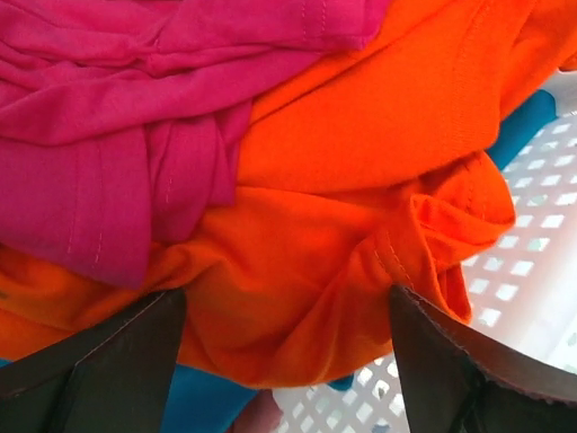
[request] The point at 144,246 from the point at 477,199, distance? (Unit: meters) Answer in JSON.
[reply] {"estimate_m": 0.120}
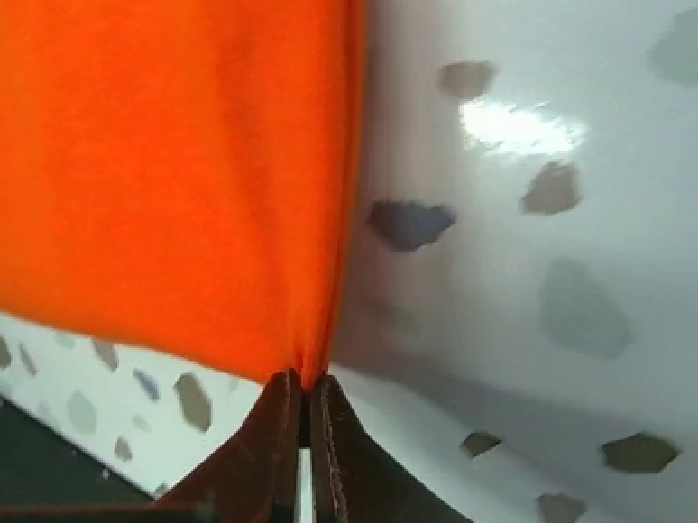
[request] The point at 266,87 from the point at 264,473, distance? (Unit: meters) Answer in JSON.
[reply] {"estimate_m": 0.080}
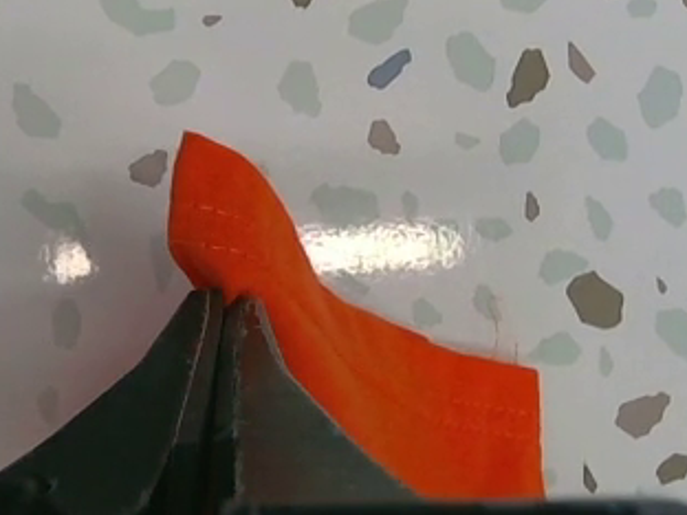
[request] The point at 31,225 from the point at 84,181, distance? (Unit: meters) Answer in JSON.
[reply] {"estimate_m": 0.017}
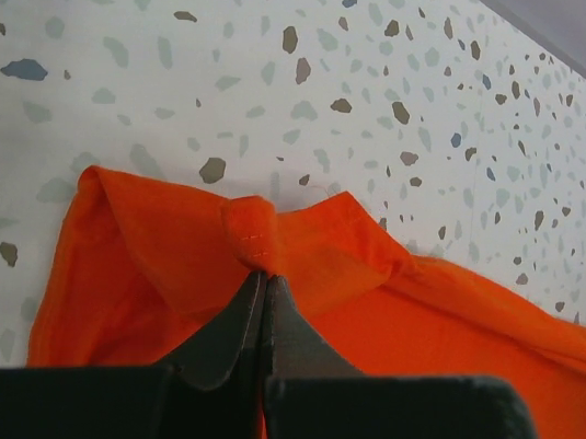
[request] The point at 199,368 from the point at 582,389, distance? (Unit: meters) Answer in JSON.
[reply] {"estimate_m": 0.525}
